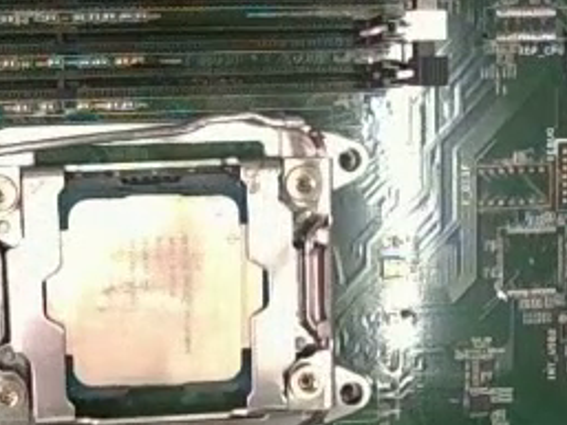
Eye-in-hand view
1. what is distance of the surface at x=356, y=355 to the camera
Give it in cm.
about 21.7 cm
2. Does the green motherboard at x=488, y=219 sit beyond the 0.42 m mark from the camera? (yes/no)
no
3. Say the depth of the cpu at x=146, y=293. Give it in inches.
about 7.7 in
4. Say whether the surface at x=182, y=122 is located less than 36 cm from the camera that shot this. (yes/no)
yes
